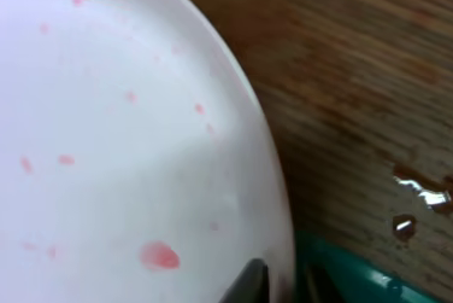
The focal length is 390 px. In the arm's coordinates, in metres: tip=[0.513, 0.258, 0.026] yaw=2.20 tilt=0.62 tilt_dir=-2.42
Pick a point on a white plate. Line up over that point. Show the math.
White plate: at (100, 188)
Where the gripper would land: (287, 271)
Gap right in the picture ≈ -0.060 m
Gap up in the picture ≈ 0.023 m
Picture right, in the arm's axes = (cos(yaw), sin(yaw)) = (cos(2.20), sin(2.20)) = (-0.589, 0.808)
Picture up, in the arm's axes = (-sin(yaw), cos(yaw)) = (-0.808, -0.589)
Move = gap right · picture right + gap up · picture up = -0.060 · (-0.589, 0.808) + 0.023 · (-0.808, -0.589) = (0.017, -0.062) m
Target = tip + move = (0.513, 0.258) + (0.017, -0.062) = (0.530, 0.196) m
Length of the move = √(0.017² + (-0.062)²) = 0.064 m
Lined up to begin with (within 0.02 m)? 0.064 ≥ 0.02, so no
